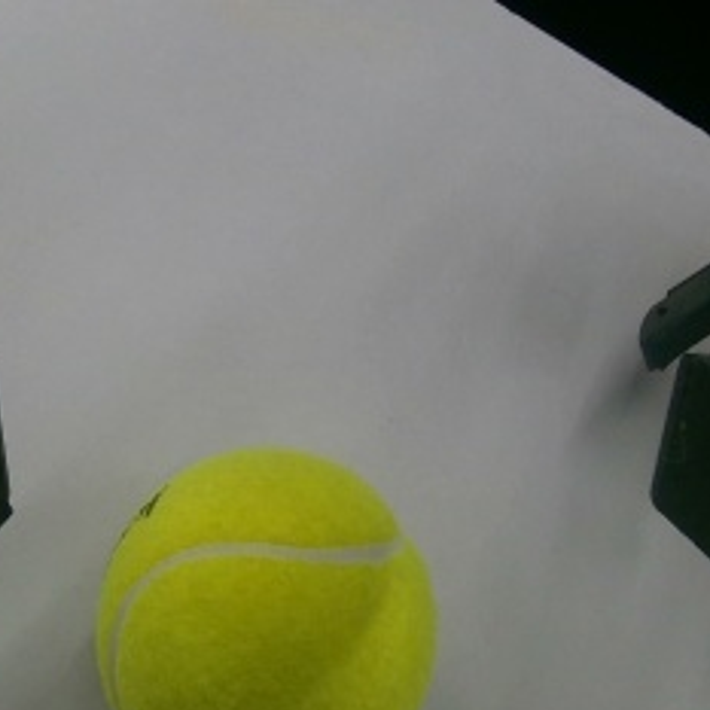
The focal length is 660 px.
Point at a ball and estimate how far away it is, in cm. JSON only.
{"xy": [269, 595], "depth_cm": 10.6}
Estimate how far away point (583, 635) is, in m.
0.19
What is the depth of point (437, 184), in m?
0.27
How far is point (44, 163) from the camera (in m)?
0.22
